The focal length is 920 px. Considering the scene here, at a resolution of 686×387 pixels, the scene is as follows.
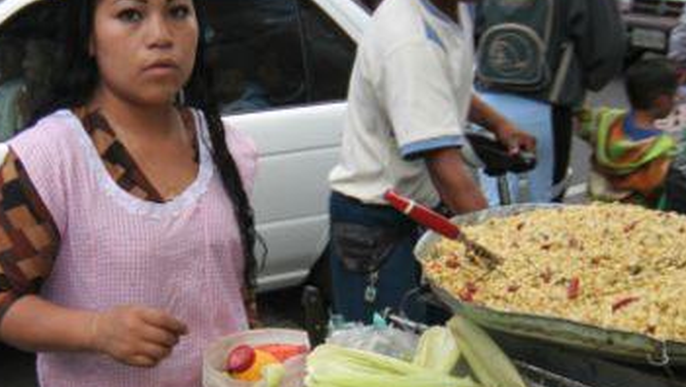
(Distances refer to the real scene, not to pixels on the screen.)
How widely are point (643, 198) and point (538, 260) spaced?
257 centimetres

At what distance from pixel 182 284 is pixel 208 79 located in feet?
1.66

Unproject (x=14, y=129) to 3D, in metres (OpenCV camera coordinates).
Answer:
(-1.38, -0.27, 3.78)

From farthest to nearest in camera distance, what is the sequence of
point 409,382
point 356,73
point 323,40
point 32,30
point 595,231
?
1. point 323,40
2. point 32,30
3. point 356,73
4. point 595,231
5. point 409,382

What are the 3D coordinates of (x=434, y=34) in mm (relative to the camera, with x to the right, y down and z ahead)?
(256, -448, 2629)

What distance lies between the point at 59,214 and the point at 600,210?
1.52m

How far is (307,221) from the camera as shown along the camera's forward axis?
4480 millimetres

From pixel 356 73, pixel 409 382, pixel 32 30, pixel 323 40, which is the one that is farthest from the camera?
pixel 323 40

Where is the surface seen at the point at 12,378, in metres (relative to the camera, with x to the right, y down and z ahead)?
(-1.58, 0.88, 4.28)

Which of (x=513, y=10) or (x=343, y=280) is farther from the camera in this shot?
(x=513, y=10)

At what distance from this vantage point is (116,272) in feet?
5.80

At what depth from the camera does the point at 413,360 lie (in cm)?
177

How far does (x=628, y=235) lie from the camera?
2.35 meters

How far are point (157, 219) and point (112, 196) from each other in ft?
0.33

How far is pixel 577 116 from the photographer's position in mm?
4506

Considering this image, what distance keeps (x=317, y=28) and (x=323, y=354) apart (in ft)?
10.2

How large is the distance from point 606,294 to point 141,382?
39.7 inches

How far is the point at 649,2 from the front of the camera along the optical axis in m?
10.9

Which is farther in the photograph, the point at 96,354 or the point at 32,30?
the point at 32,30

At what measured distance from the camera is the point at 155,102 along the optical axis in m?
1.75

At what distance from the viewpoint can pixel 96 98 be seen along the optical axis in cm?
185

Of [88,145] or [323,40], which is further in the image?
[323,40]

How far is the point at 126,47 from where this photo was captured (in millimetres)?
1703
